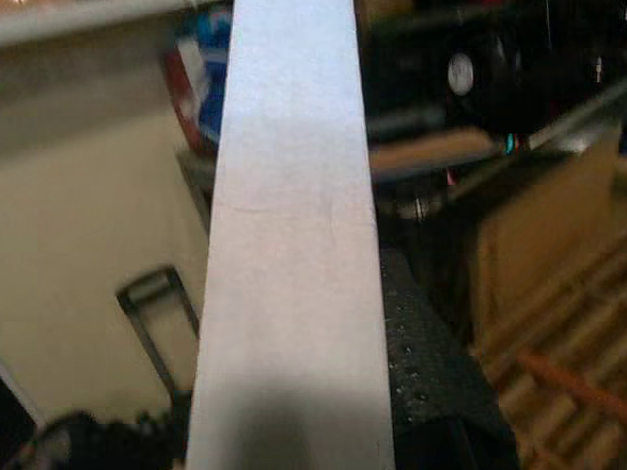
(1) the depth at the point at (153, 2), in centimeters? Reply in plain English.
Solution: The point at (153, 2) sits 77.3 centimeters from the camera.
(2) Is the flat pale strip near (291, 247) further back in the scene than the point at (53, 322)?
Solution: no
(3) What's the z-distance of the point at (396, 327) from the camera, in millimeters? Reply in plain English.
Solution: From the lens, the point at (396, 327) is about 64 millimeters away.
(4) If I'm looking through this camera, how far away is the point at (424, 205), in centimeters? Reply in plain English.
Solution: The point at (424, 205) sits 45.8 centimeters from the camera.
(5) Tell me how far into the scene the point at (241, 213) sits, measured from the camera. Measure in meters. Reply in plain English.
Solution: Along the camera's viewing axis, the point at (241, 213) is 0.062 meters out.
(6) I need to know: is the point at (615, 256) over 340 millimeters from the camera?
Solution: yes
